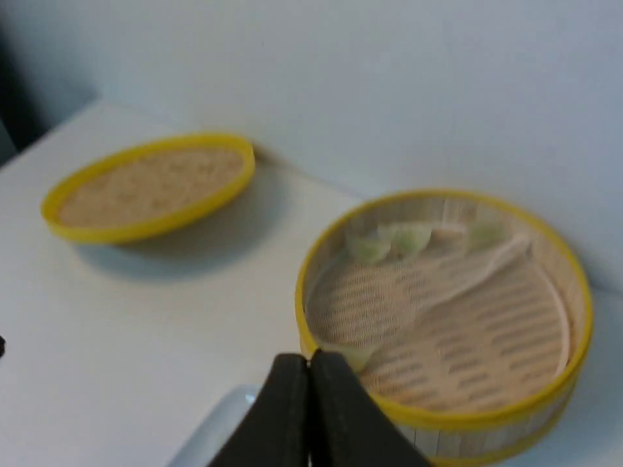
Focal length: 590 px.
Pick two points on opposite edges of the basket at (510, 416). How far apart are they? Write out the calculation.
Real size ≈ 25.8 cm
Edge pixels: (345, 214), (564, 409)
Apparent size = √((564 − 345)² + (409 − 214)²) = 293 px
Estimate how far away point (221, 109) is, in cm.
77.4
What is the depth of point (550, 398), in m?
0.43
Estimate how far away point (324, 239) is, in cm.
57.9
